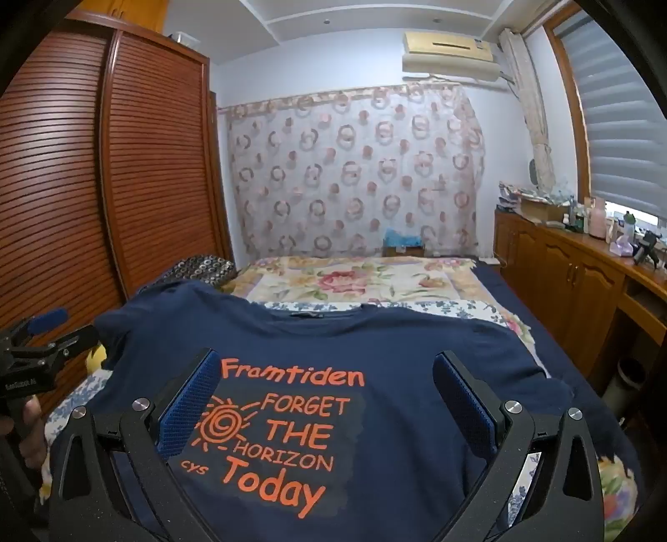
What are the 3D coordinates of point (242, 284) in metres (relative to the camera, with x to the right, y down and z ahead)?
(-0.427, 0.041, 1.279)

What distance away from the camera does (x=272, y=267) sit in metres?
1.522

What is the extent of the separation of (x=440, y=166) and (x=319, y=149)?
1035mm

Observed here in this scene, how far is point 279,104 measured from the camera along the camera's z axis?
6.225 ft

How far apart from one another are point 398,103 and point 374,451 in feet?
7.534

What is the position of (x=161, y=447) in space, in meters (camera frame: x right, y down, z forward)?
(-0.048, 0.050, 0.051)

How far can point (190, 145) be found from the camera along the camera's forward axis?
1085 mm

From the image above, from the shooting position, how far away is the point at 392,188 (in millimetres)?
2021

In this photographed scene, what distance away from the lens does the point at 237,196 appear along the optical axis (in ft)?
7.431

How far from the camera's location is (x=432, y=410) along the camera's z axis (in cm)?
22.2

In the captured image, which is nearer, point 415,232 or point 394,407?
point 394,407

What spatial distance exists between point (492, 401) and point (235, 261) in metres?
2.634

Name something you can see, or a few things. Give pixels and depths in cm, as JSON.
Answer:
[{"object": "navy T-shirt", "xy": [375, 355], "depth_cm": 32.8}, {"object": "patterned curtain", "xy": [354, 175], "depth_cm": 204.1}, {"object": "bed", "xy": [531, 328], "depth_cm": 70.6}]

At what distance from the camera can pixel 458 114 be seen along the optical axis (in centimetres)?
163.8

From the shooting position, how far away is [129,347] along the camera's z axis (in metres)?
0.291

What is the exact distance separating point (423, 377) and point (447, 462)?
116 millimetres

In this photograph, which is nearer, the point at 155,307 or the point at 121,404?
the point at 121,404

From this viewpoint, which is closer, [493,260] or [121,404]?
[121,404]
